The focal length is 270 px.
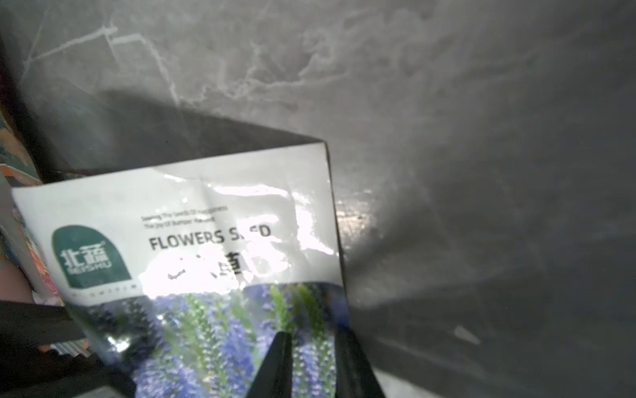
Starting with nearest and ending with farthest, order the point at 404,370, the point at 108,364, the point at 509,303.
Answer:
the point at 509,303, the point at 404,370, the point at 108,364

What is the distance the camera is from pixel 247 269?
0.270 feet

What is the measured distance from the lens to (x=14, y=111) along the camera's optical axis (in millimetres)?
136

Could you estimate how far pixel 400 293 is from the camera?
7.0 centimetres

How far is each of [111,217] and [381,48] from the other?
90 mm

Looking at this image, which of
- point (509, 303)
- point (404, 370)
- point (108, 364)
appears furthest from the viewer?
point (108, 364)

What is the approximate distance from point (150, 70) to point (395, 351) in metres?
0.105

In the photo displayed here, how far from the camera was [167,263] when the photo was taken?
0.281 ft

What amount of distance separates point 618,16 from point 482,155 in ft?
0.076

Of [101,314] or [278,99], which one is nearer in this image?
[278,99]

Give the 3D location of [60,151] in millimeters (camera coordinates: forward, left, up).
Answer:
(128, 130, 22)

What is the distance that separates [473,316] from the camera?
64 millimetres

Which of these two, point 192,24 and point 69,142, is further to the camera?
point 69,142

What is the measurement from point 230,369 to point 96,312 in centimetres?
5.4

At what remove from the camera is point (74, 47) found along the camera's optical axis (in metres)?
0.091

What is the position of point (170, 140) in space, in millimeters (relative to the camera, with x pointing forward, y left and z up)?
(86, 49, 18)

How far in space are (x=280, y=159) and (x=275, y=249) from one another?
0.025 metres

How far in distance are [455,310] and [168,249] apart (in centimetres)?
8.2

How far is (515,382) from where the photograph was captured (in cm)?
6.6

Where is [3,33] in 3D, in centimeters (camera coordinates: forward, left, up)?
(11.0, 13.9, 6.8)

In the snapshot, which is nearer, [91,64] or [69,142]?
[91,64]

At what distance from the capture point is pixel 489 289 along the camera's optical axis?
61mm

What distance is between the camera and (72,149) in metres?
0.121
